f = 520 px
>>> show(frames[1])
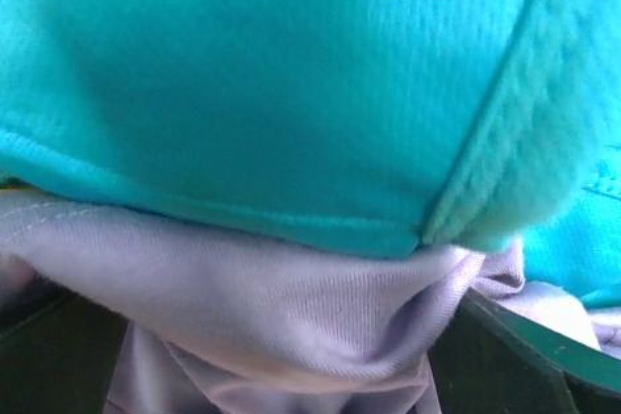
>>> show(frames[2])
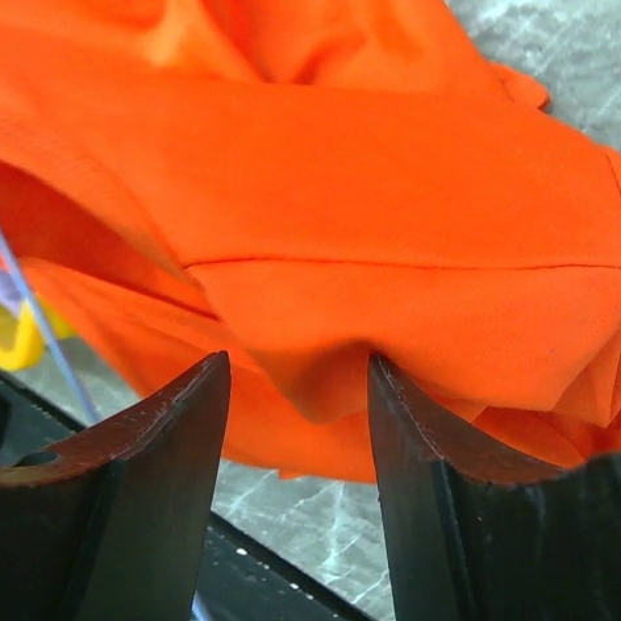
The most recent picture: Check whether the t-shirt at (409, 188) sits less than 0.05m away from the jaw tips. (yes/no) No.
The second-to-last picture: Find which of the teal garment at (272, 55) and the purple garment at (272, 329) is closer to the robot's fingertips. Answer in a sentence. Closest is the purple garment.
